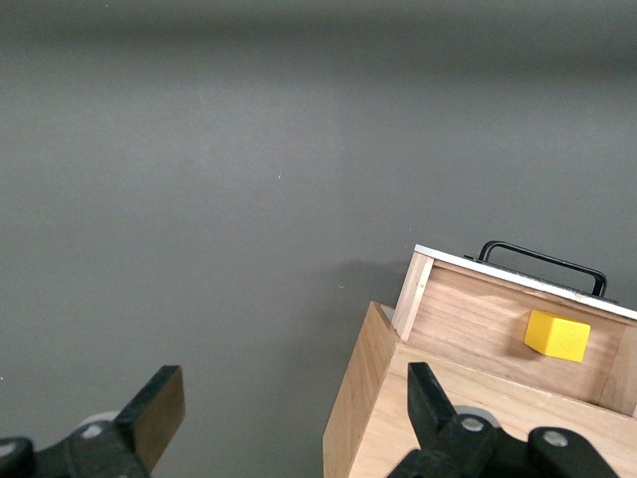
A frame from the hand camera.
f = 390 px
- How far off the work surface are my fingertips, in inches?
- 18.5 inches
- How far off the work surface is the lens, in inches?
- 24.7 inches
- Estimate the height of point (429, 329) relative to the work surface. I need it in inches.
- 5.0 inches
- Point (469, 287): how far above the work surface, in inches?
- 5.0 inches
